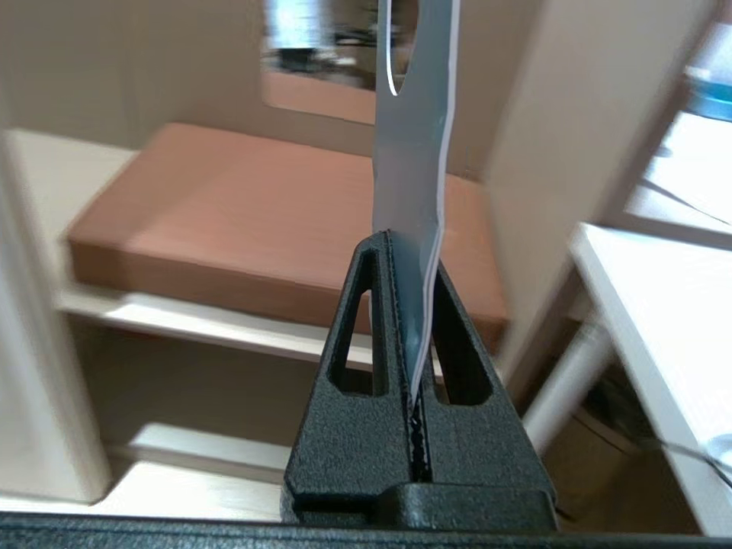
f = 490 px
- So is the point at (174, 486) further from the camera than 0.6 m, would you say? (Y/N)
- Y
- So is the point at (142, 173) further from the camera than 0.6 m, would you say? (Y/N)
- Y
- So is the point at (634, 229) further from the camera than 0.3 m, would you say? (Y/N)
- Y
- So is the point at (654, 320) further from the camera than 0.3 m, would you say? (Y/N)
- Y
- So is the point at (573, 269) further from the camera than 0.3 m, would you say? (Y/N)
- Y
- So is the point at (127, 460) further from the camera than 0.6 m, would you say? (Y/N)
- Y
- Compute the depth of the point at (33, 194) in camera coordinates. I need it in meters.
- Looks like 0.918 m.
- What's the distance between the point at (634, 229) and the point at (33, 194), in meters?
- Roughly 1.013 m in a straight line.
